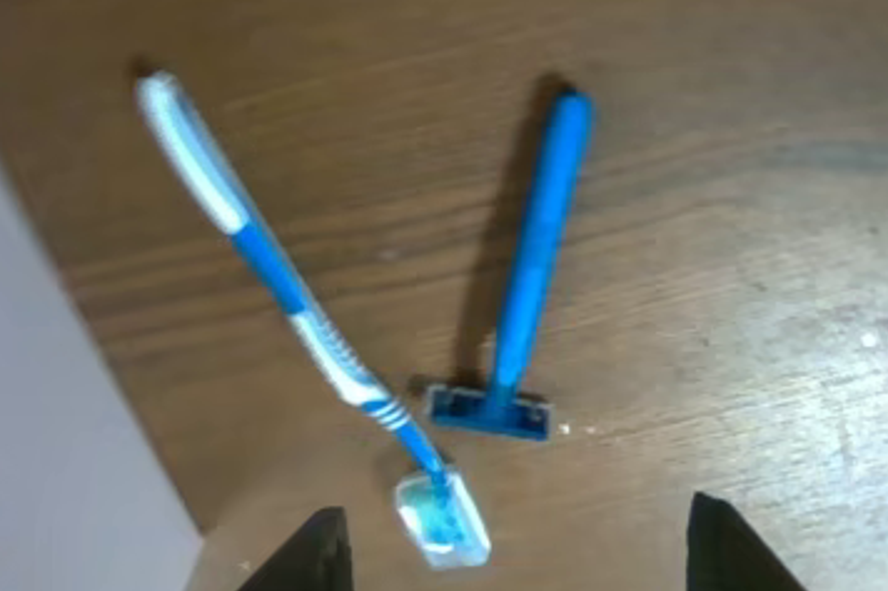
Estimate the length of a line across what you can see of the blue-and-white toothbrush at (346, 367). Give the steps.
Physical size ≈ 19.9 cm
Endpoints: (156, 72), (474, 564)
Apparent size = sqrt((474 - 156)^2 + (564 - 72)^2) = 586 px
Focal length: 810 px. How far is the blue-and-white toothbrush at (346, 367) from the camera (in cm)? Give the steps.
Depth = focal length * physical size / apparent size = 810 * 19.9 / 586 = 27.5 cm
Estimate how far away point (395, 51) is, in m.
0.235
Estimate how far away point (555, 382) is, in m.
0.276
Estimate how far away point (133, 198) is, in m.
0.245
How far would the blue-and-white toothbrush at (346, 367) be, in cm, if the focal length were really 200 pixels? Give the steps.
Depth = focal length * physical size / apparent size = 200 * 19.9 / 586 = 6.8 cm
